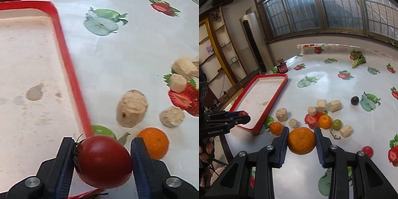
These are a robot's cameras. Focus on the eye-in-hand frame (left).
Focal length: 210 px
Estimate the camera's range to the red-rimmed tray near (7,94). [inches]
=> 8.9 in
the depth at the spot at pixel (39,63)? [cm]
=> 26.3 cm
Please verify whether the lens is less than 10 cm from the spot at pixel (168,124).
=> no
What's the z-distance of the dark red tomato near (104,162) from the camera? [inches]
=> 4.1 in
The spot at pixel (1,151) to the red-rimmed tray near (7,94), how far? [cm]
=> 7.0 cm
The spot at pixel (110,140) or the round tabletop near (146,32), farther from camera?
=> the round tabletop near (146,32)
